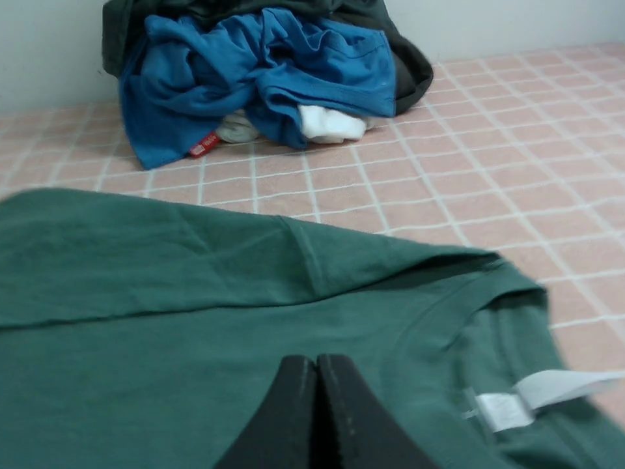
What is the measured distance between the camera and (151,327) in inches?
14.53

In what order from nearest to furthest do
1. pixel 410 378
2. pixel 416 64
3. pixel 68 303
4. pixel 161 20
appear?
pixel 410 378 → pixel 68 303 → pixel 161 20 → pixel 416 64

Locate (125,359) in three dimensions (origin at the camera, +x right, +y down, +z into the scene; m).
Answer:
(-0.112, 0.075, 0.349)

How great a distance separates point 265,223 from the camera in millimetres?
415

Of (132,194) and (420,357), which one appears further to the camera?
(132,194)

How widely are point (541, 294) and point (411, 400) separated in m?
0.111

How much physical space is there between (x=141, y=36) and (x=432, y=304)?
15.31 inches

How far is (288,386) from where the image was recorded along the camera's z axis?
99 mm

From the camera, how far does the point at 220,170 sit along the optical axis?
1.798 feet

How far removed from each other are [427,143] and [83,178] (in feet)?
1.072

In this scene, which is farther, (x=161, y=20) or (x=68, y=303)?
(x=161, y=20)

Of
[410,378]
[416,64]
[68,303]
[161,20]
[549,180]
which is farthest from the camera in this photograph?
[416,64]

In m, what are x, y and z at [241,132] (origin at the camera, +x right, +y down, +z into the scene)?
(-0.071, -0.101, 0.586)

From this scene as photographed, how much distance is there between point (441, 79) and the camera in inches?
27.58

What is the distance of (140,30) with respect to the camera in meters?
0.562

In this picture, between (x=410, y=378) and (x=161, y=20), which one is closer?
(x=410, y=378)

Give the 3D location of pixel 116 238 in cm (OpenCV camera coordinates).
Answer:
(-14.6, 0.3, 43.7)

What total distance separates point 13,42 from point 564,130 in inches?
24.23

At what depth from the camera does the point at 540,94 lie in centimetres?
63.4

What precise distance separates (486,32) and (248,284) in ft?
1.692

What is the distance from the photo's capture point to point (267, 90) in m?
0.534

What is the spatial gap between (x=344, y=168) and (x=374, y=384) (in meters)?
0.258

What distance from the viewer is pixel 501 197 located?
1.513ft
